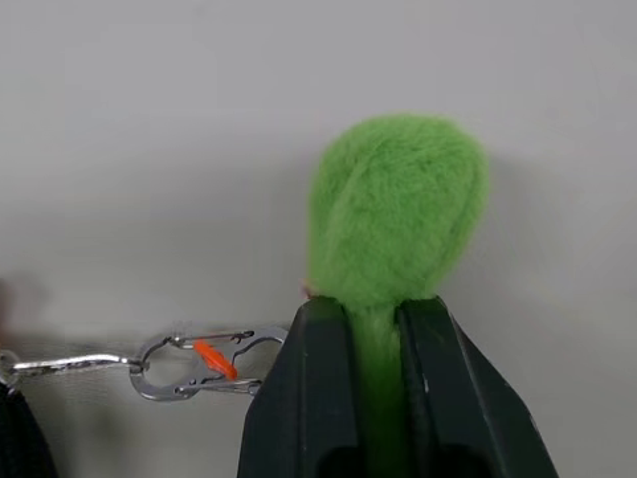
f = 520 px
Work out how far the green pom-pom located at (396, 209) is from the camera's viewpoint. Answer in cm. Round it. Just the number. 8
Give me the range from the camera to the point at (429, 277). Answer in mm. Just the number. 84
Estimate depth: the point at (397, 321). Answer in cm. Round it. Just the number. 8
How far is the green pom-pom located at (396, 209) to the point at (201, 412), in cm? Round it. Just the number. 7
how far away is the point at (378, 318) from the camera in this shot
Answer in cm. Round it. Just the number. 8
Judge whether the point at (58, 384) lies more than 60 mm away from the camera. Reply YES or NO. YES.
